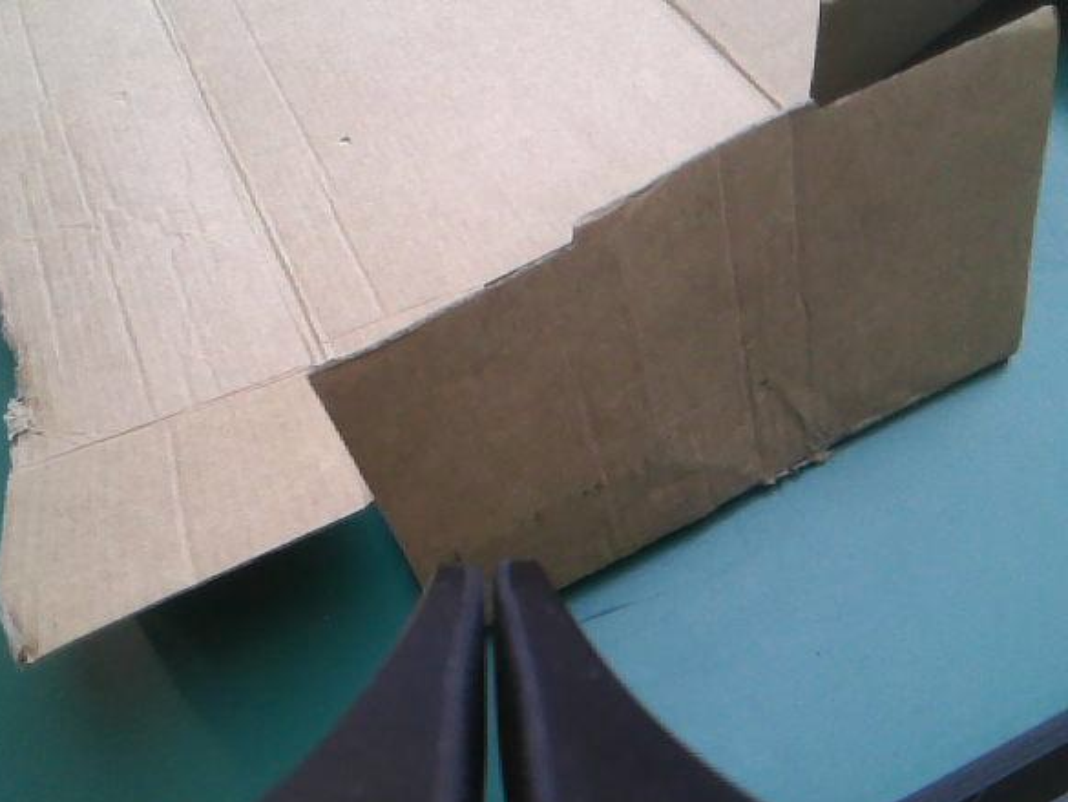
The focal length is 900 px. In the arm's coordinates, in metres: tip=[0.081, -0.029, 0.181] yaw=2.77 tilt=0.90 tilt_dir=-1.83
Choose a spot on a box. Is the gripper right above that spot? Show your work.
Box: at (502, 315)
Spot straight below the gripper: (554, 761)
Error right in the image ≈ 0.001 m
Error up in the image ≈ 0.072 m
Image right, in the arm's axes = (cos(yaw), sin(yaw)) = (cos(2.77), sin(2.77)) = (-0.932, 0.363)
Image up, in the arm's axes = (-sin(yaw), cos(yaw)) = (-0.363, -0.932)
Move = error right × image right + error up × image up = 0.001 × (-0.932, 0.363) + 0.072 × (-0.363, -0.932) = (-0.027, -0.067) m
Goal = tip + move = (0.081, -0.029) + (-0.027, -0.067) = (0.054, -0.096) m
Distance to move = √((-0.027)² + (-0.067)²) = 0.072 m
Lined up (within 0.02 m)? 0.072 ≥ 0.02, so no
